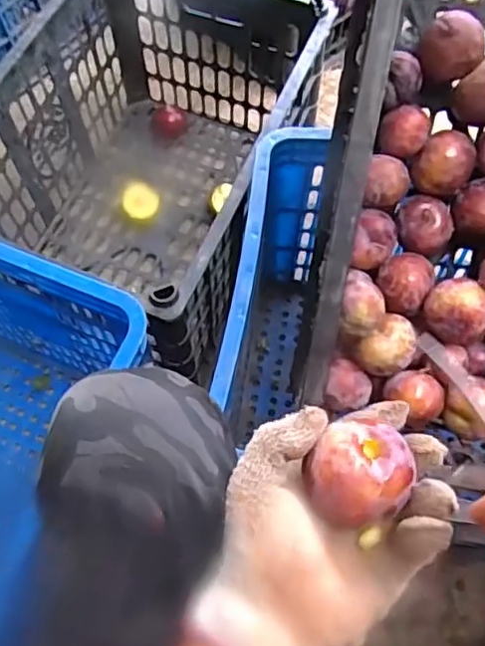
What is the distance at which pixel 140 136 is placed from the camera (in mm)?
1043

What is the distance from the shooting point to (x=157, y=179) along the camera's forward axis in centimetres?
101.4

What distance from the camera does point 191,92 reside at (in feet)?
3.349

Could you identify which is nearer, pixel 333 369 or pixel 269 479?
pixel 269 479

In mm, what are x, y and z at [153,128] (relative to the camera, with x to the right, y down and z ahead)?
(-153, -334, 1044)

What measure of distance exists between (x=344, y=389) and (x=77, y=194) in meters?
0.631

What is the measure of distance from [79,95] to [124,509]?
779 millimetres

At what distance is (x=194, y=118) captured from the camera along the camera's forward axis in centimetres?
104.4

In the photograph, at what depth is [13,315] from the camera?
0.796m

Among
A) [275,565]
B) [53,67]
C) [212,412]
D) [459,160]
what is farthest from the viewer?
[53,67]

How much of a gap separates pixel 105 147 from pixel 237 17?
0.315 m

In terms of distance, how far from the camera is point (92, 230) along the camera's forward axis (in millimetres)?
981

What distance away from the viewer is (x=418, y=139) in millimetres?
589

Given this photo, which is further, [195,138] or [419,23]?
[195,138]

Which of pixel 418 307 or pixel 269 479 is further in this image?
pixel 418 307

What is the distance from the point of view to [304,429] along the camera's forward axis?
33.9 cm

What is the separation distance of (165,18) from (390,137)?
19.78 inches

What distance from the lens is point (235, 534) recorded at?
314 millimetres

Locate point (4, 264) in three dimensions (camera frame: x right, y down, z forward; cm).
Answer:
(-24.0, -5.9, 59.9)

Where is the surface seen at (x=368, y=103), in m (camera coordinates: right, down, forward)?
(0.078, -0.136, 0.380)

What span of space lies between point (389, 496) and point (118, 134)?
2.929 feet

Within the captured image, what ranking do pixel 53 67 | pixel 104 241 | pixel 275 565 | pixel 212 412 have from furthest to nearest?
pixel 104 241 → pixel 53 67 → pixel 212 412 → pixel 275 565

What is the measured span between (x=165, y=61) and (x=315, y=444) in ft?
2.745
